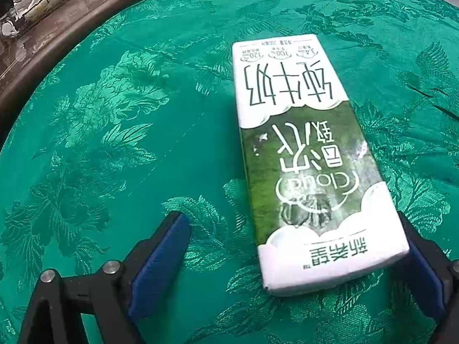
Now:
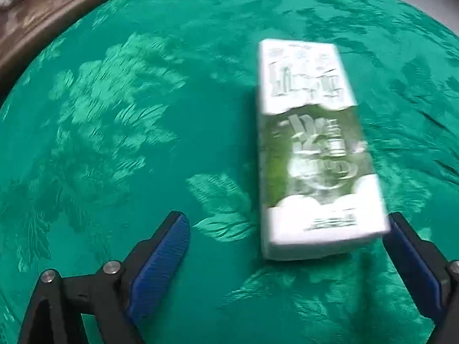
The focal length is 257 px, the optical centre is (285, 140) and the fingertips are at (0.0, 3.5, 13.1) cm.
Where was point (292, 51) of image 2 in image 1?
[270, 49]
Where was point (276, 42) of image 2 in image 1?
[251, 42]
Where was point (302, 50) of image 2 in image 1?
[281, 46]
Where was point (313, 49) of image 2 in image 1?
[294, 42]
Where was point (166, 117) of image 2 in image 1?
[149, 136]
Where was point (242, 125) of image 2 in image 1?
[226, 137]
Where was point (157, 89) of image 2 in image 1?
[142, 108]
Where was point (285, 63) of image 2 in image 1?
[261, 64]
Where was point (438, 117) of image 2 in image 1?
[458, 111]
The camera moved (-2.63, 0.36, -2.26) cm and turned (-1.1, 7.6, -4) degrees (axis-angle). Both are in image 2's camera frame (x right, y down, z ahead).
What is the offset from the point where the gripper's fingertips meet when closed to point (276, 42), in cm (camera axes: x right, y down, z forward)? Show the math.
Same point in image 1: (251, 42)
Lens distortion: small
Without the rotation = (251, 42) rotated by (1.1, -7.6, 4) degrees = (223, 30)
Disparity in x = 223 - 276 = -53 px
Pixels from centre = 223 - 285 = -62 px
Depth = (focal length * move right - pixels from centre * move ahead) / disparity = (257 * (-2.63) - (-62) * (-2.26)) / (-53) = (-675.91 - 140.12) / (-53) = -816.03 / (-53) = 15.4 cm
Right of the camera ≈ -0.6 cm
Down from the camera ≈ -6.2 cm
Offset = (right, down, depth) - fingertips = (-0.6, -6.2, 15.4) - (0.0, 3.5, 13.1) = (-0.6, -9.7, 2.3) cm
Between the fingers? no
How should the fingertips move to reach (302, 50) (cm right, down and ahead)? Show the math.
Same point in image 1: (281, 46)
Lens distortion: small
Without the rotation = (281, 46) rotated by (1.1, -7.6, 4) degrees = (253, 38)
Disparity in x = 253 - 302 = -49 px
Pixels from centre = 253 - 285 = -32 px
Depth = (focal length * move right - pixels from centre * move ahead) / disparity = (257 * (-2.63) - (-32) * (-2.26)) / (-49) = (-675.91 - 72.32) / (-49) = -748.23 / (-49) = 15.3 cm
Right of the camera ≈ 1.1 cm
Down from the camera ≈ -5.6 cm
Offset = (right, down, depth) - fingertips = (1.1, -5.6, 15.3) - (0.0, 3.5, 13.1) = (1.1, -9.1, 2.2) cm
Between the fingers? no
